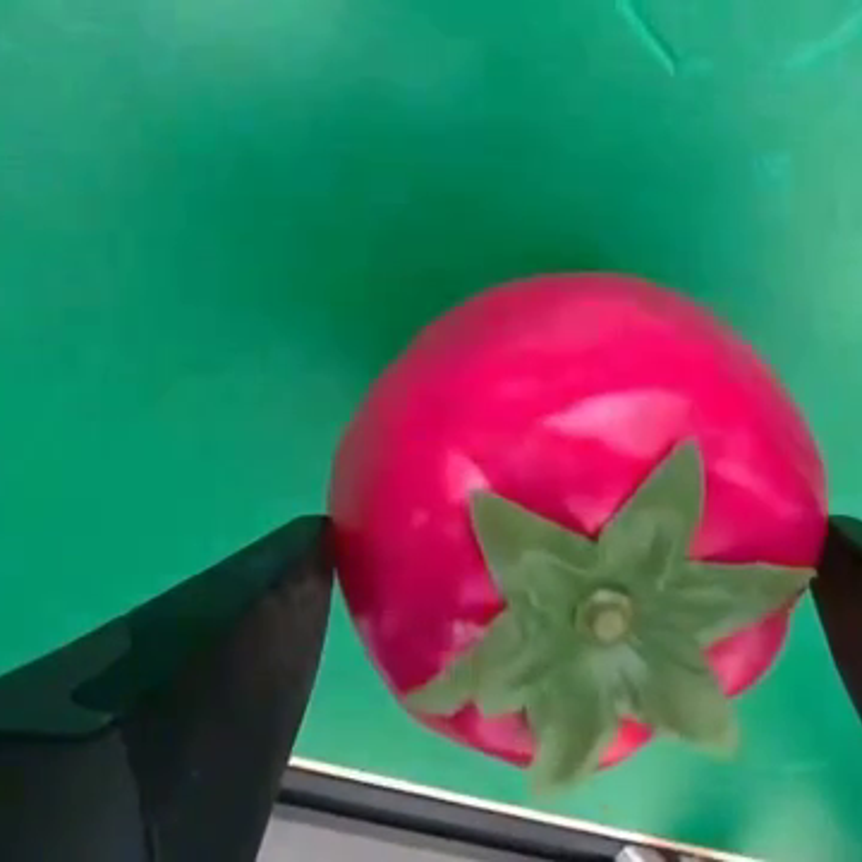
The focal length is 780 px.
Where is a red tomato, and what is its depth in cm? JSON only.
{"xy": [578, 482], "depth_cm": 9.1}
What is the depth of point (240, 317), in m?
0.14
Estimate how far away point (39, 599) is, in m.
0.17
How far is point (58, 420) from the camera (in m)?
0.15
